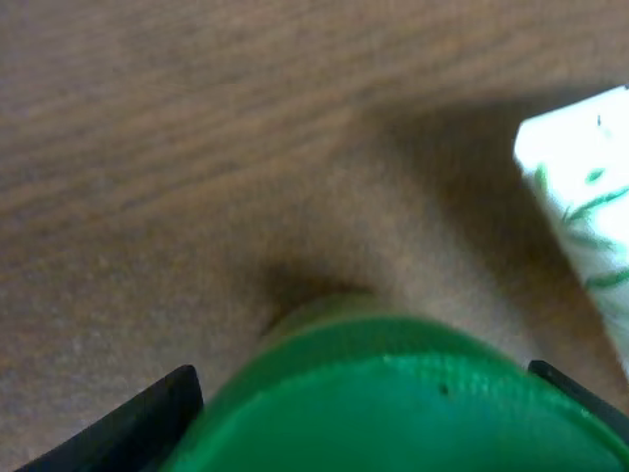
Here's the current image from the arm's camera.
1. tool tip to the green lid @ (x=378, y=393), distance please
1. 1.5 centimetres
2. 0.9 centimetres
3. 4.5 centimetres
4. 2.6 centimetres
3. 4.5 centimetres
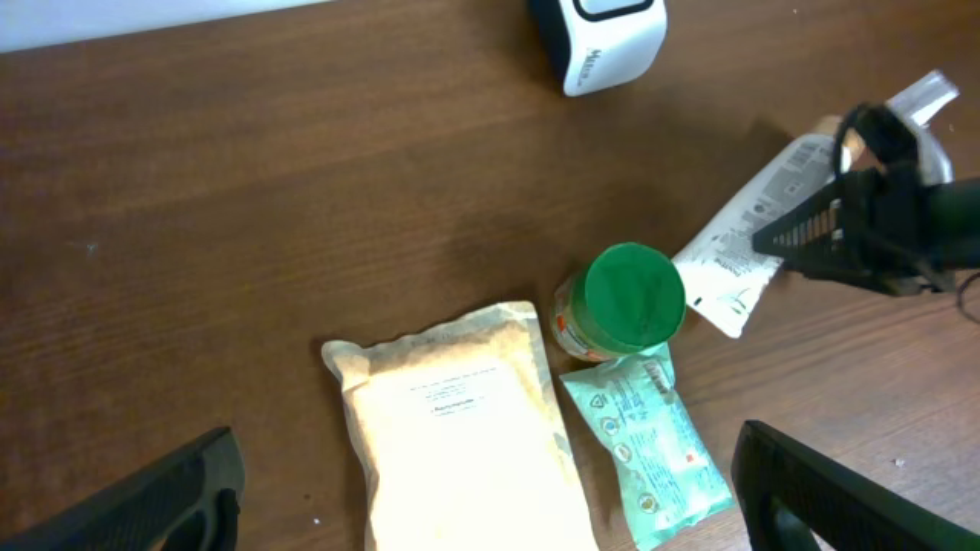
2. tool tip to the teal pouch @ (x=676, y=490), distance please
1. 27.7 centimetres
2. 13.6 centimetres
1. 27.7 centimetres
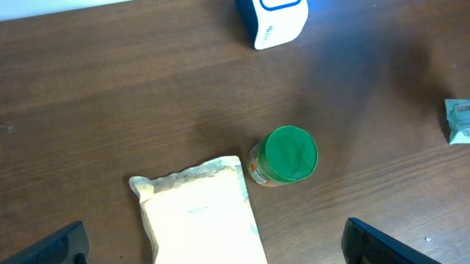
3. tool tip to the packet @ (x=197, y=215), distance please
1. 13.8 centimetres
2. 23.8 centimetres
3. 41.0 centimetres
2. 23.8 centimetres
